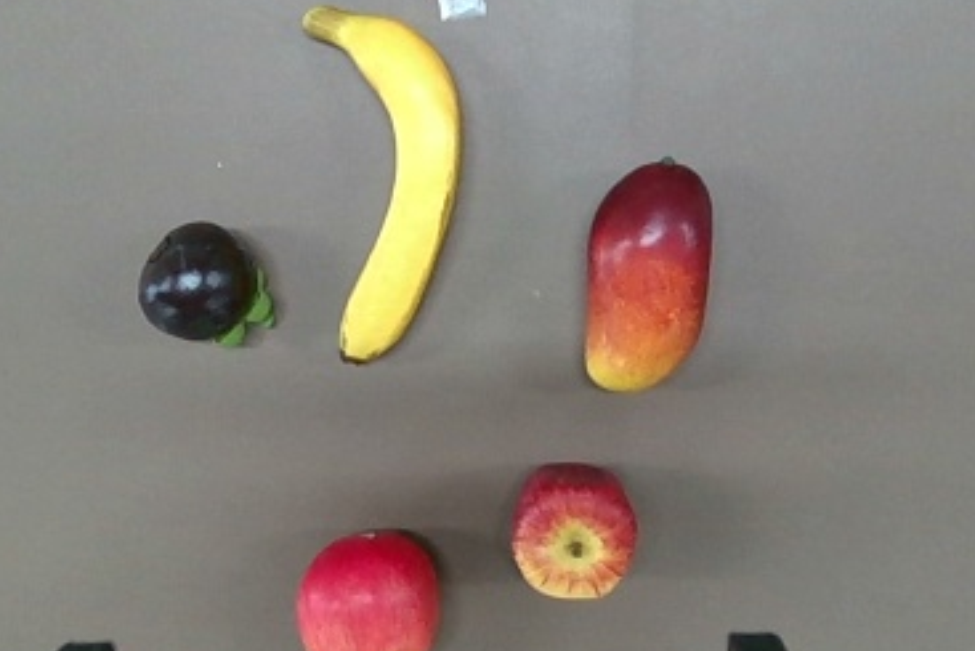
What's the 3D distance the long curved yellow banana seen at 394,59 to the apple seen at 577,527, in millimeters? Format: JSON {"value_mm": 257}
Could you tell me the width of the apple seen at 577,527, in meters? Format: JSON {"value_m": 0.062}
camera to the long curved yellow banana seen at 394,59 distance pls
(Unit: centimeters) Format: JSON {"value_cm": 53.1}
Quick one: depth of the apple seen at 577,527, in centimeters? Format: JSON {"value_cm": 52.3}
